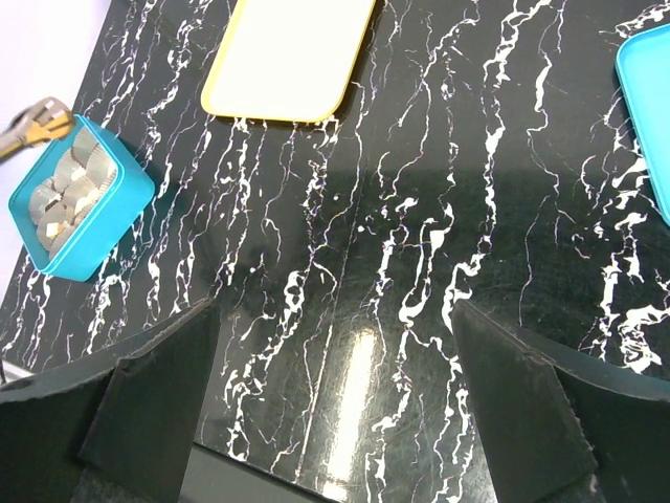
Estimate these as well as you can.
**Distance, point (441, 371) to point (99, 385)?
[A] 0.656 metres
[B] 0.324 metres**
B

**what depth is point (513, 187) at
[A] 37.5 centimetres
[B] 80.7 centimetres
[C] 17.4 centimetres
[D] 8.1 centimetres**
A

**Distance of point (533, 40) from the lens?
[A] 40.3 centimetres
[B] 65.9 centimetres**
A

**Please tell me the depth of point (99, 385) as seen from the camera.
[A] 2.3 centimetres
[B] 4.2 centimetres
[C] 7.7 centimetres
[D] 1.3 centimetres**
C

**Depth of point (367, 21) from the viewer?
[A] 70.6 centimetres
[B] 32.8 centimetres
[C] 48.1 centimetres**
C

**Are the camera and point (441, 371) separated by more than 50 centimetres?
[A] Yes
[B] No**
B

